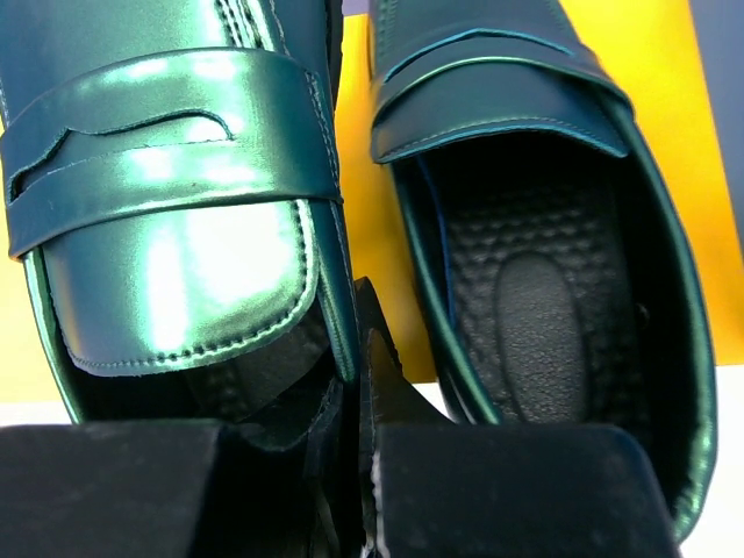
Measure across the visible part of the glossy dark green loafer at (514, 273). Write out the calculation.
Physical size ≈ 8.1 cm
Opposite edges: (421, 301), (679, 224)
Size in the image = √((679 − 421)² + (301 − 224)²) = 269 px
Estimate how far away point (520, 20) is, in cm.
16.1
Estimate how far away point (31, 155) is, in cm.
9.8
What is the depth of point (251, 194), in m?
0.092
